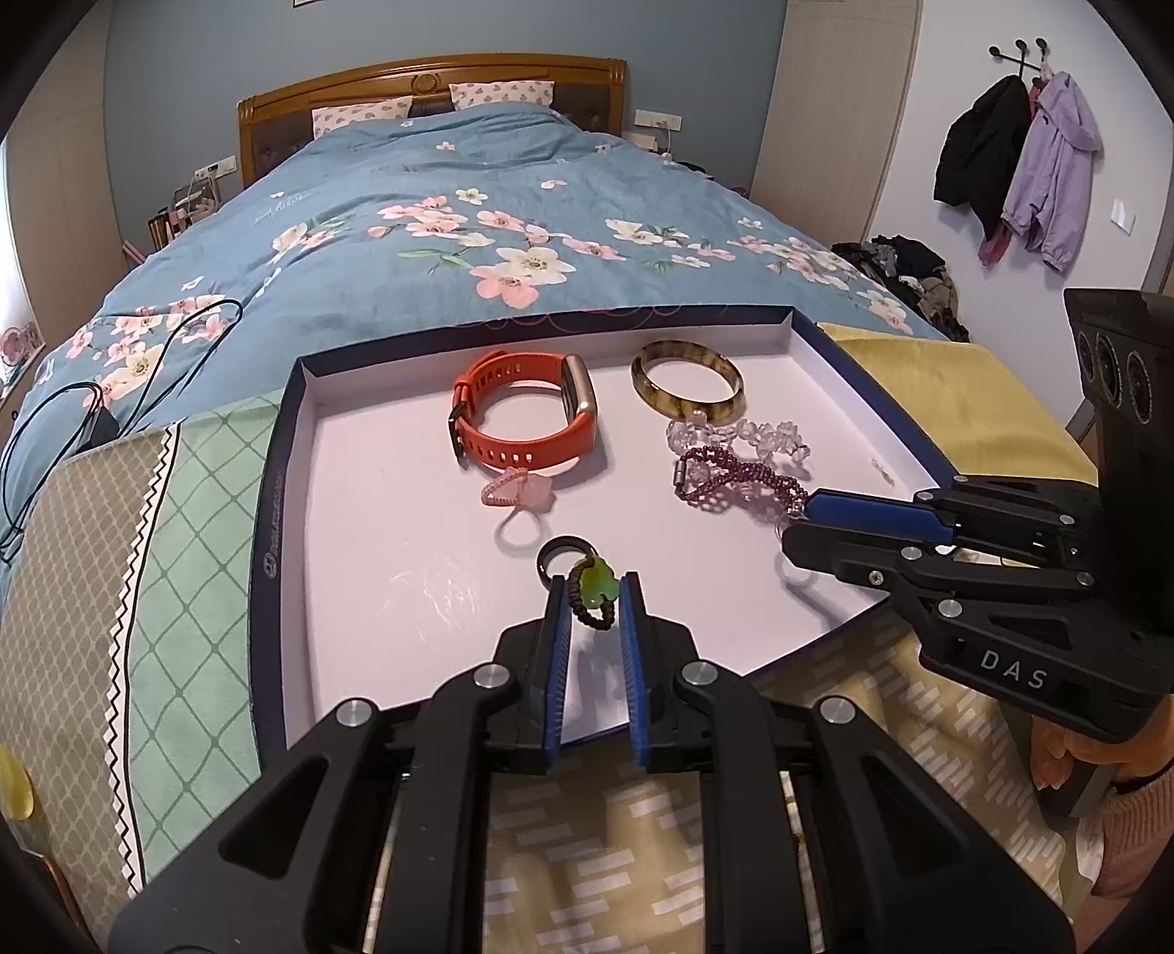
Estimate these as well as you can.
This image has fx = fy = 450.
Query: Is the orange watch too wide to fit in the gripper, which opens to 0.03 metres? Write 1 for yes and 0 for no.
Result: 1
Query: Would getting the tray at (389,584) to the orange watch involve moving it closer to the camera or farther from the camera?
Result: farther
Query: In the frame, which way do you look from the orange watch to find the tray at (389,584): down or up?
Result: down
Query: To place the tray at (389,584) at the horizontal centre of the image, should we move it left or right?
Result: right
